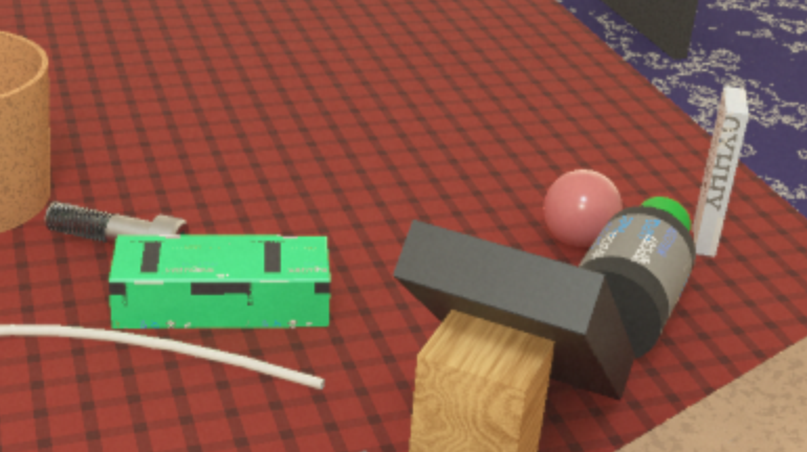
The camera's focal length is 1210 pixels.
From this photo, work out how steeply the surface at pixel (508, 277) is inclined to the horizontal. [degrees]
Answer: 45°.
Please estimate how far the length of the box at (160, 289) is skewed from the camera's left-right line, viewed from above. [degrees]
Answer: 6°.
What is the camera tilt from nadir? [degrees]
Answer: 59°.
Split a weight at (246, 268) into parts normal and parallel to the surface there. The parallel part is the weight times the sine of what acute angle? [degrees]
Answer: 1°.
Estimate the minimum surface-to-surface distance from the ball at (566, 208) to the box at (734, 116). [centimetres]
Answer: 4.4 cm.
